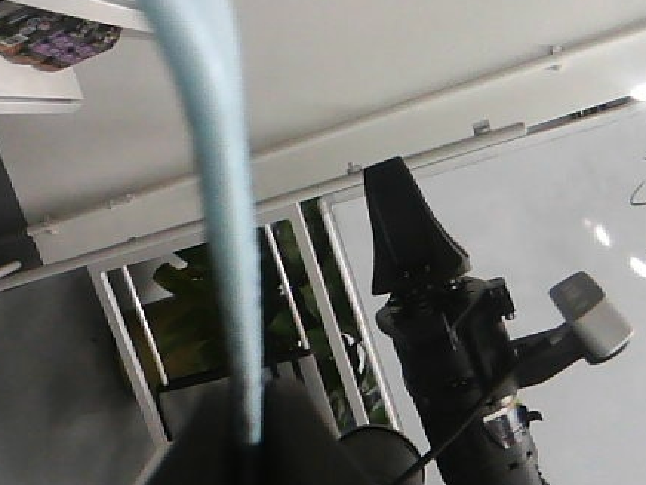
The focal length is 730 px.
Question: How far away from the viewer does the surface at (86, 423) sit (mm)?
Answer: 1908

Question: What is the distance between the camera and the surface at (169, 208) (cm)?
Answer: 165.0

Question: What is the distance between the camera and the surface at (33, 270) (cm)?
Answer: 130.7

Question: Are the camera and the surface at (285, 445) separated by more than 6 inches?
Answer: No

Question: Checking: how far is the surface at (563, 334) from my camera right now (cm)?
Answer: 40.6

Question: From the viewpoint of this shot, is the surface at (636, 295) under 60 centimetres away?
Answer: No

